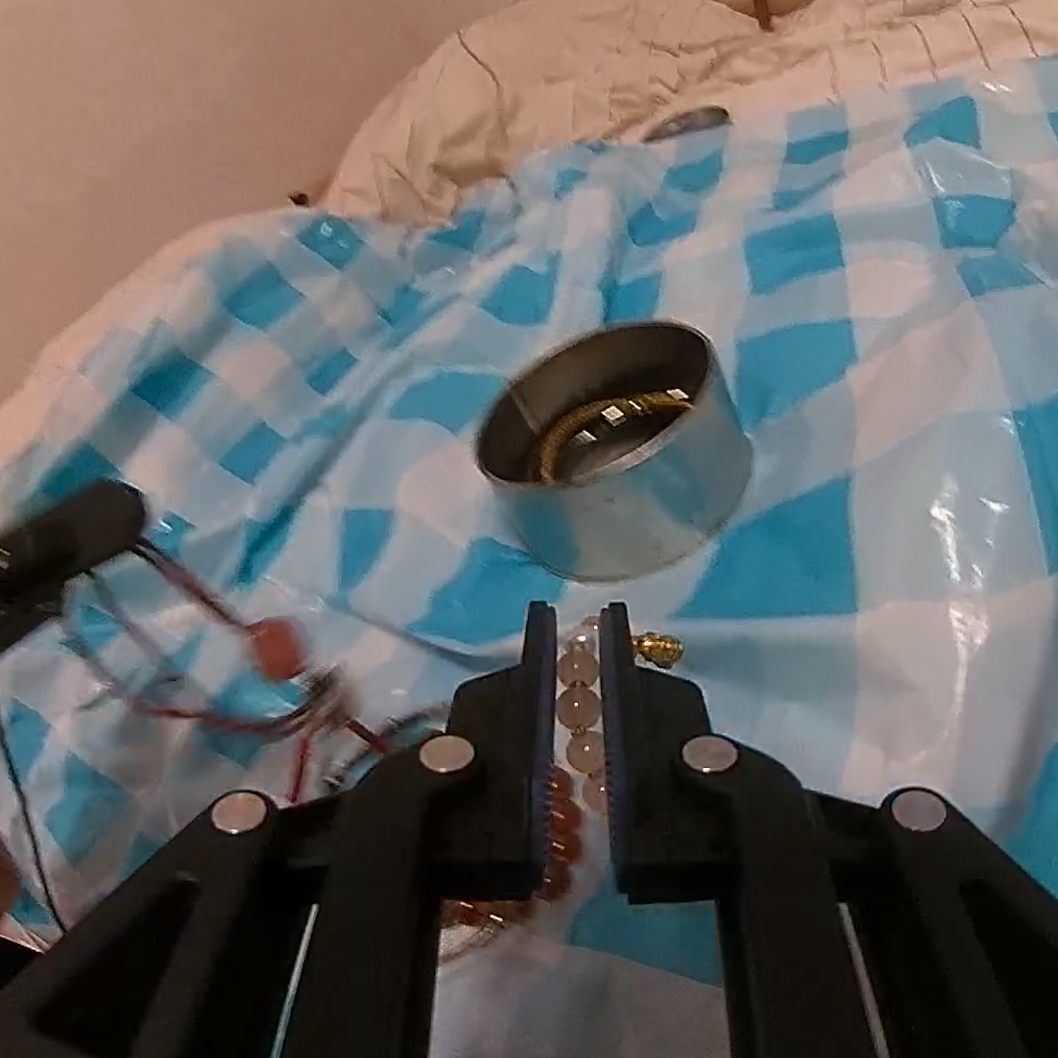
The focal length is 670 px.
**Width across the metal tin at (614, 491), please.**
Maybe 9 centimetres.

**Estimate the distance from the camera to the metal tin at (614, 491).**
That's 21 centimetres.

